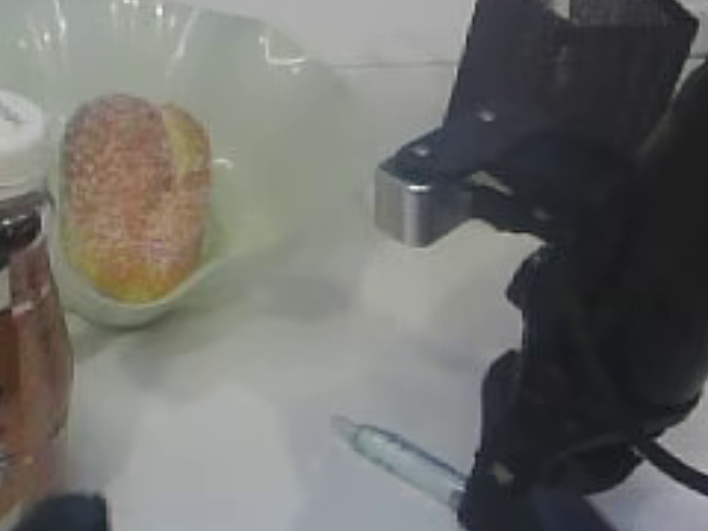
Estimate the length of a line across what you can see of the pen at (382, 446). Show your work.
Real size: about 5.9 cm
Edges: (332, 416), (461, 494)
Size in the image = sqrt((461 - 332)^2 + (494 - 416)^2) = 151 px
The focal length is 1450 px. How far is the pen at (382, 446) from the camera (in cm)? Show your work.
Depth = focal length * real size / size in the image = 1450 * 5.9 / 151 = 56.7 cm
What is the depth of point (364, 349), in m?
0.59
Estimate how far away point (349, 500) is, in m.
0.53
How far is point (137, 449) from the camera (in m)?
0.53
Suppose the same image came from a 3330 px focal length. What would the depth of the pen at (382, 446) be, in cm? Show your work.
Depth = focal length * real size / size in the image = 3330 * 5.9 / 151 = 130.1 cm
